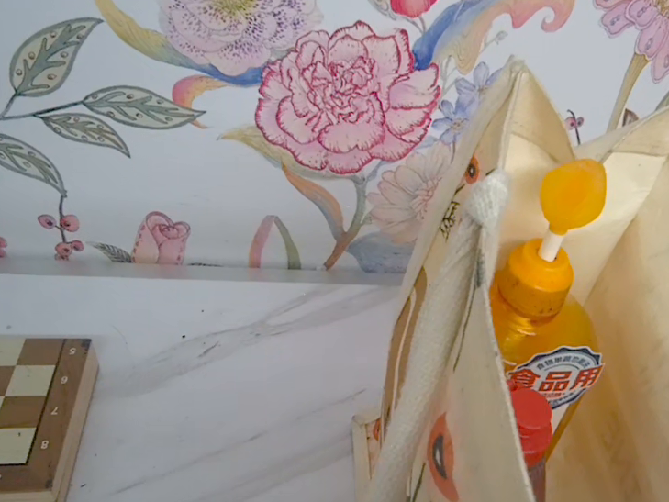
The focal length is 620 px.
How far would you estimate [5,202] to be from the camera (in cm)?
60.0

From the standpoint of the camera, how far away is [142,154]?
1.887ft

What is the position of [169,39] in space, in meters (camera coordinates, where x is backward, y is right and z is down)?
(-0.518, -0.120, -0.149)

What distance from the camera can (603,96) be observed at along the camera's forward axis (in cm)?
55.8

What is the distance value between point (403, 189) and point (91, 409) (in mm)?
320

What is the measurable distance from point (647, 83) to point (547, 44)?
4.40 inches

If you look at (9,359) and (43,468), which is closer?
(43,468)

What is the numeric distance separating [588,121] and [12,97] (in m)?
0.490

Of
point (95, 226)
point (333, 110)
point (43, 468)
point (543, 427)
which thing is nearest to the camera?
point (543, 427)

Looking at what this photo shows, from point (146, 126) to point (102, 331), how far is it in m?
0.165

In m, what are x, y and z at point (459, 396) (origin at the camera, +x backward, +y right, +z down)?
(-0.184, 0.039, 0.042)

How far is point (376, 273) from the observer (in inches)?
25.88

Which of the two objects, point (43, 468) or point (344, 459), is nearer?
point (43, 468)

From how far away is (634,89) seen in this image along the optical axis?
21.79 inches

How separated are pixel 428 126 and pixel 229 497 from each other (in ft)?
1.107

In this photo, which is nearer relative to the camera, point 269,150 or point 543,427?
point 543,427

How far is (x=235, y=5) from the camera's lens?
1.650 ft

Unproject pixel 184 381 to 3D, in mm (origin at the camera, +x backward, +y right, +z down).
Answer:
(-518, -116, 101)

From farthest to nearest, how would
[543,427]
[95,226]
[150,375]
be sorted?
[95,226] > [150,375] > [543,427]

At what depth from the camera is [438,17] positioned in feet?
1.678

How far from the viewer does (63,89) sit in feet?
1.771

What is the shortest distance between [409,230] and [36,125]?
33.1 centimetres

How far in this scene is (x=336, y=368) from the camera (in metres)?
0.536
